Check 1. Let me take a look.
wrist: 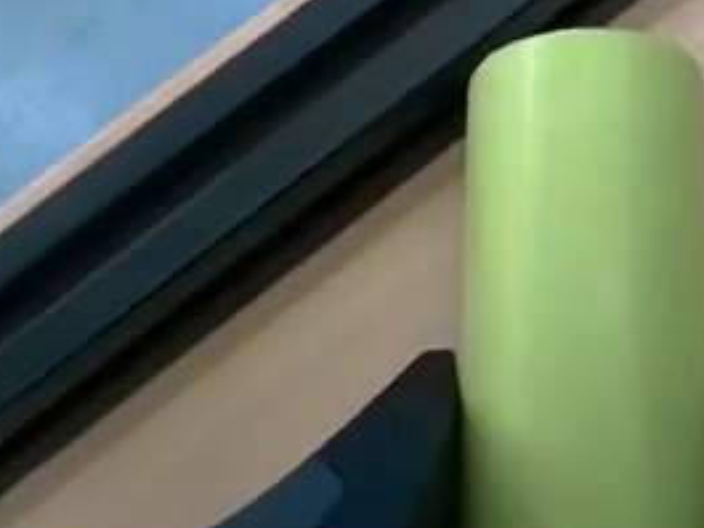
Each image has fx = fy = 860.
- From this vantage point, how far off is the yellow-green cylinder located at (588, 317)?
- about 8.3 cm
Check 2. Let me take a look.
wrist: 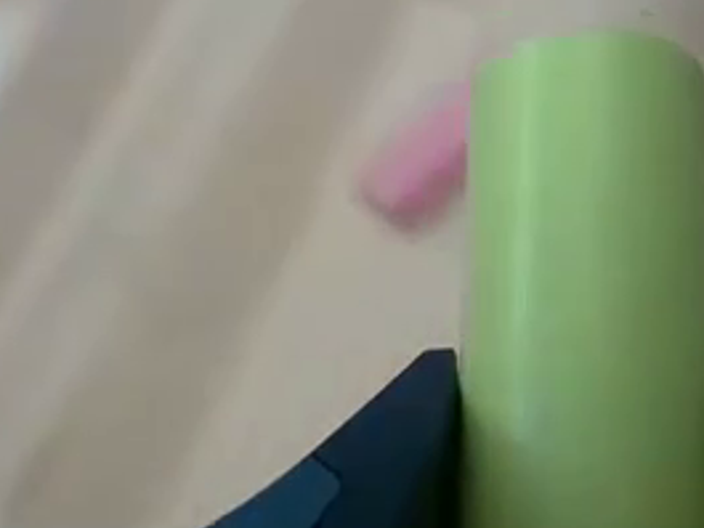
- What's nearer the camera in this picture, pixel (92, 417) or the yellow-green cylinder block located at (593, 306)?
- the yellow-green cylinder block located at (593, 306)
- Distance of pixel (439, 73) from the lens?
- about 33.8 cm
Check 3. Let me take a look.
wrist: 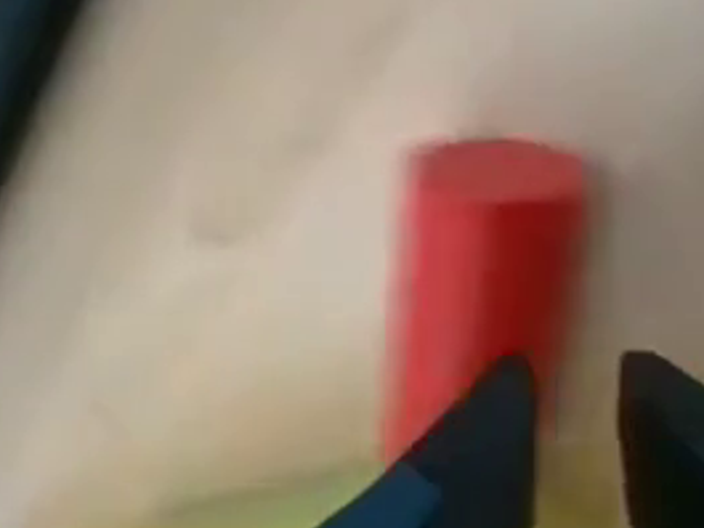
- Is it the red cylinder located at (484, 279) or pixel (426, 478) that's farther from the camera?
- the red cylinder located at (484, 279)
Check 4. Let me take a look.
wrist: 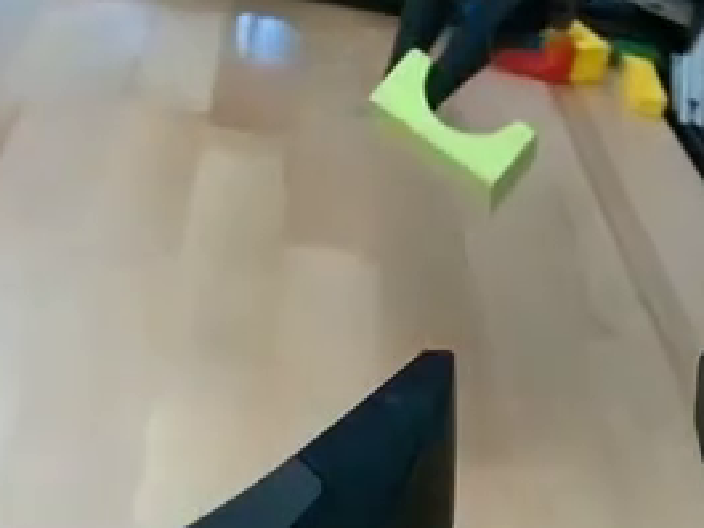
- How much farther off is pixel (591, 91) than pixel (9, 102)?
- about 14.9 cm
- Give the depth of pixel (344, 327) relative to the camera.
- about 39.6 cm
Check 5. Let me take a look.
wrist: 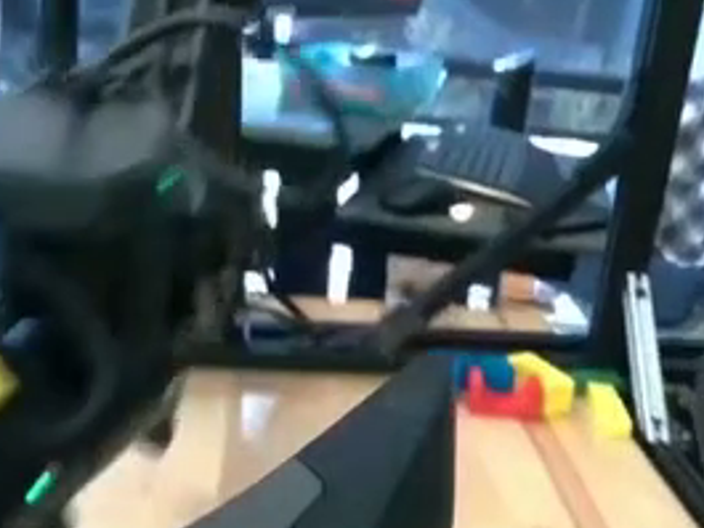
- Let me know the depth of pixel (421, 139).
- about 132.7 cm
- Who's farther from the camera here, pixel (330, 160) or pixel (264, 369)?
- pixel (330, 160)
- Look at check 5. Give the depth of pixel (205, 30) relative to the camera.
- about 41.2 cm
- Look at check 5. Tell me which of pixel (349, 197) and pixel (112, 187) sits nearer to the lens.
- pixel (112, 187)
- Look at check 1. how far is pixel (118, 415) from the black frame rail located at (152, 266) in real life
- about 2.1 cm
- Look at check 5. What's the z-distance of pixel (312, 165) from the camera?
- about 105.6 cm
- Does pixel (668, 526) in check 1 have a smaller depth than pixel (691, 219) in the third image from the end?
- yep
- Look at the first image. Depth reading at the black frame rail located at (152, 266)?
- about 11.1 cm
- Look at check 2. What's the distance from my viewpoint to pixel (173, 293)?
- about 33.0 cm
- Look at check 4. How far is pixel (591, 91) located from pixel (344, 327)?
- about 34.6 cm
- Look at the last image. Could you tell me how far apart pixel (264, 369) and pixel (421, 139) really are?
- about 66.3 cm
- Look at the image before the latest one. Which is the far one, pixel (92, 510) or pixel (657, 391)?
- pixel (657, 391)
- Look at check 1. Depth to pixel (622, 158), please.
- about 8.7 cm
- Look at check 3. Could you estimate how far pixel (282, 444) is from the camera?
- about 19.4 cm
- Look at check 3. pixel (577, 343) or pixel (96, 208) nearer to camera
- pixel (577, 343)
